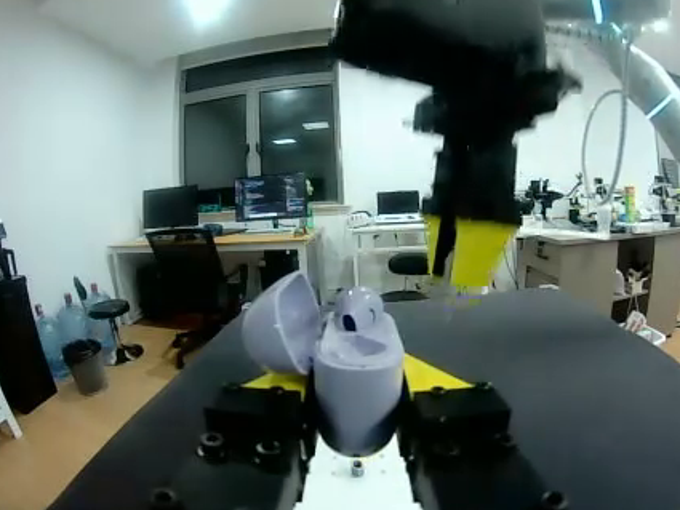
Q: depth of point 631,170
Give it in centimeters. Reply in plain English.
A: In this image, the depth of point 631,170 is roughly 217.8 centimeters.
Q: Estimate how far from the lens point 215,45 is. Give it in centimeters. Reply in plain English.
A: The depth of point 215,45 is 255.0 centimeters.
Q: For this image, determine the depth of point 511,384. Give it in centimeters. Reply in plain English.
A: The distance between the lens and point 511,384 is 33.3 centimeters.
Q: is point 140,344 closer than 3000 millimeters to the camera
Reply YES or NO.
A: YES.
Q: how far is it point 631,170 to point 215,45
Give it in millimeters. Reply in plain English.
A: The segment joining point 631,170 and point 215,45 has a length of 4096 millimeters.
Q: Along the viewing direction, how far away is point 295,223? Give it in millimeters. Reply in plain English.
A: From the viewpoint of this photo, point 295,223 is 2460 millimeters away.
